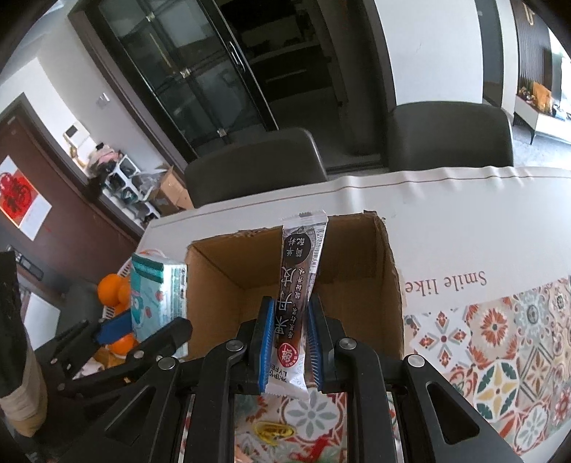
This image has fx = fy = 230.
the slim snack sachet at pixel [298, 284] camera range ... 113 mm
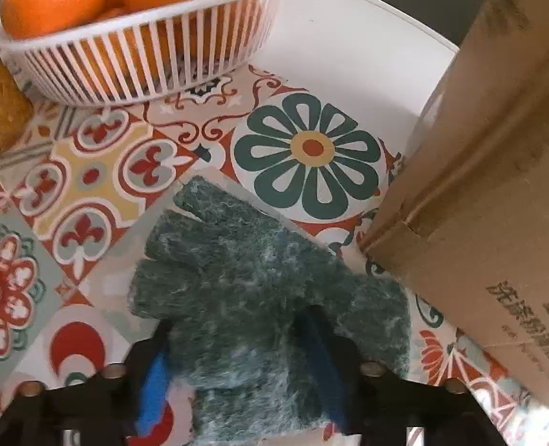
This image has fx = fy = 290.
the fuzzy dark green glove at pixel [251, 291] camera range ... 114 mm
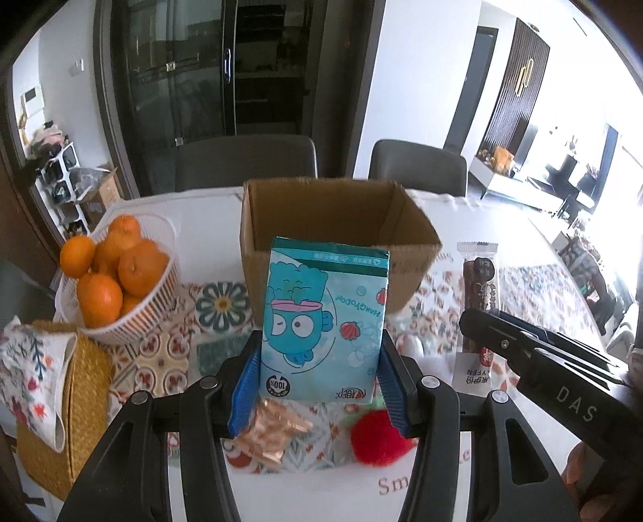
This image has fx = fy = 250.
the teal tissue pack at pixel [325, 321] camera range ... 100 mm
